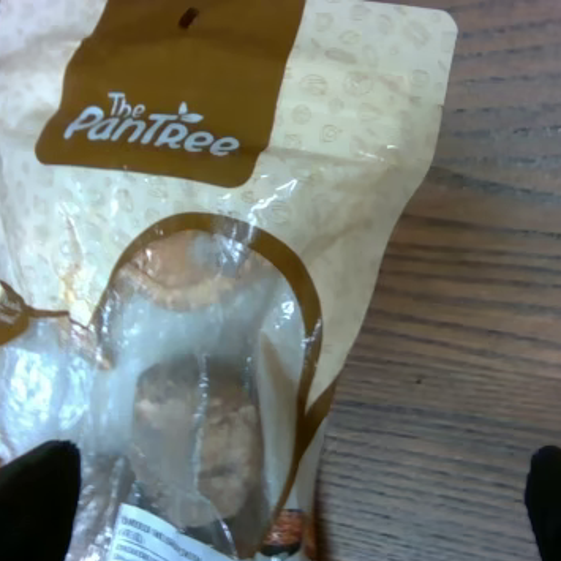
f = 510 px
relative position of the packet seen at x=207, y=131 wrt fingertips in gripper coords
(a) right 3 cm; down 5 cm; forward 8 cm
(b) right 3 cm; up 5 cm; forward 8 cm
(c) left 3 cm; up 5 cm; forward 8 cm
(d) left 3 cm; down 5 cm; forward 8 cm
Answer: (c)
